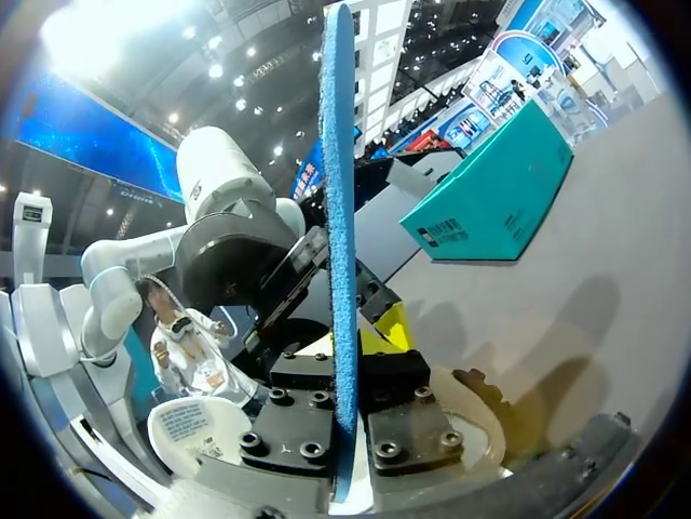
- distance camera to the spot at pixel (481,231): 29 centimetres.
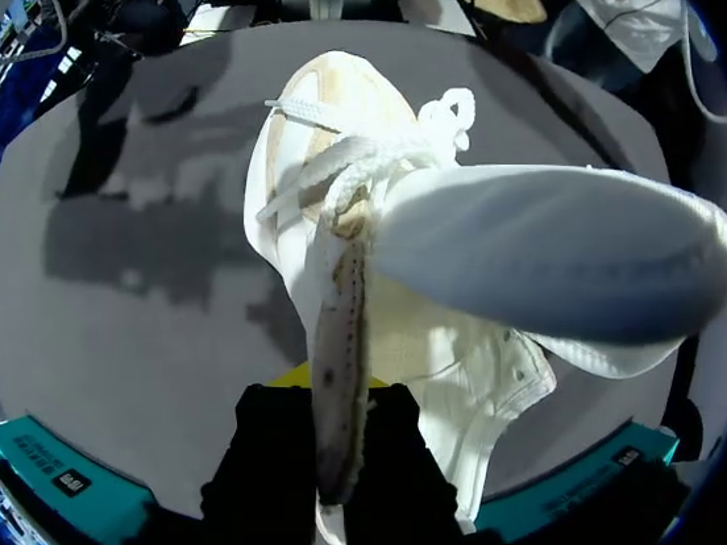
- distance camera to the spot at pixel (190,88): 22 centimetres.
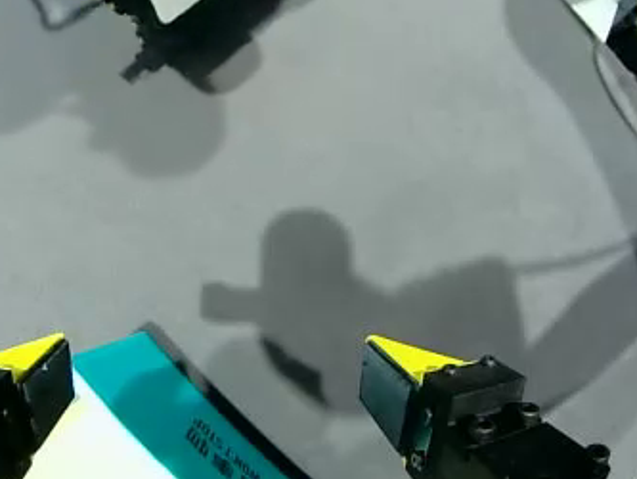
- distance camera to the spot at pixel (320,123): 34 centimetres.
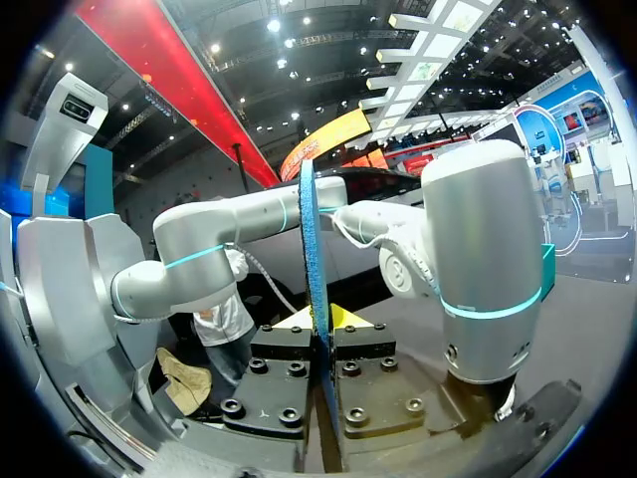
- distance camera to the spot at pixel (475,91): 535 centimetres.
